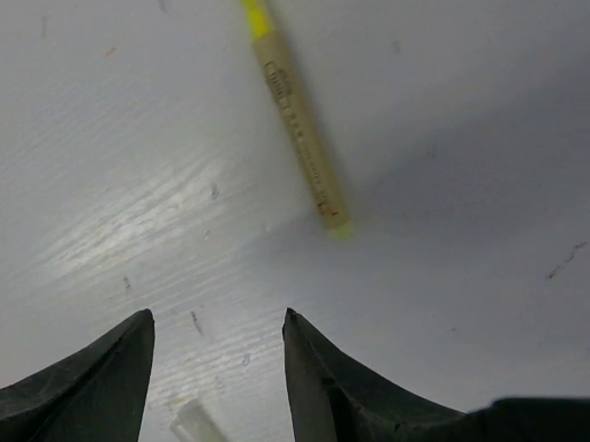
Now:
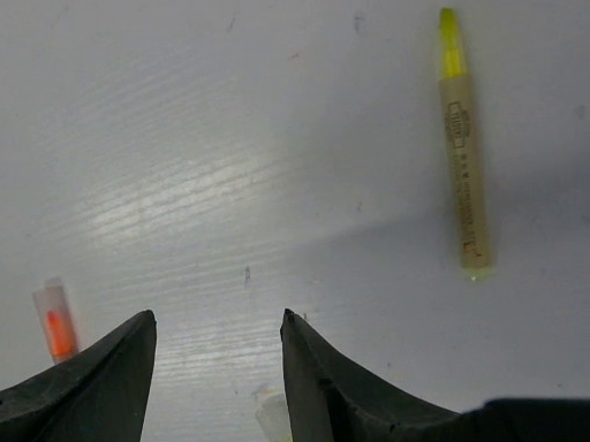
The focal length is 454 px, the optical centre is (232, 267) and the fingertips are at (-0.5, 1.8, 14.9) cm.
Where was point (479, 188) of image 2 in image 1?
[319, 146]
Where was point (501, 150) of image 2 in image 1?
[332, 105]
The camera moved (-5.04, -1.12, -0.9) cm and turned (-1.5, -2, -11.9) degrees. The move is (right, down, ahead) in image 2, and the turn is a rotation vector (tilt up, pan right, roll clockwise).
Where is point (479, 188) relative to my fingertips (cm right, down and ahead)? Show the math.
In image 1: (319, 146)
Lens distortion: small
Corrected for the turn = (319, 146) rotated by (1.5, 2, 11.9) degrees = (361, 155)
Disparity in x = 361 - 479 = -118 px
Pixels from centre = 361 - 232 = 129 px
Depth = (focal length * move right - pixels from centre * move ahead) / disparity = (454 * (-5.04) - 129 * (-0.9)) / (-118) = (-2288.16 - (-116.1)) / (-118) = -2172.06 / (-118) = 18.4 cm
Right of the camera = (x - centre x) * depth / focal length = (479 - 232) * 18.4 / 454 = 10.0 cm
Down from the camera = (y - centre y) * depth / focal length = (188 - 267) * 18.4 / 454 = -3.2 cm
Offset = (right, down, depth) - fingertips = (10.0, -3.2, 18.4) - (-0.5, 1.8, 14.9) = (10.5, -5.0, 3.5) cm
Between the fingers? no
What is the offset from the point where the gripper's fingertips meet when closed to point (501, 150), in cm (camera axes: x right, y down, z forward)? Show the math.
In image 1: (332, 105)
Lens distortion: small
Corrected for the turn = (332, 105) rotated by (1.5, 2, 11.9) degrees = (383, 116)
Disparity in x = 383 - 501 = -118 px
Pixels from centre = 383 - 232 = 151 px
Depth = (focal length * move right - pixels from centre * move ahead) / disparity = (454 * (-5.04) - 151 * (-0.9)) / (-118) = (-2288.16 - (-135.9)) / (-118) = -2152.26 / (-118) = 18.2 cm
Right of the camera = (x - centre x) * depth / focal length = (501 - 232) * 18.2 / 454 = 10.8 cm
Down from the camera = (y - centre y) * depth / focal length = (150 - 267) * 18.2 / 454 = -4.7 cm
Offset = (right, down, depth) - fingertips = (10.8, -4.7, 18.2) - (-0.5, 1.8, 14.9) = (11.3, -6.5, 3.3) cm
Between the fingers? no
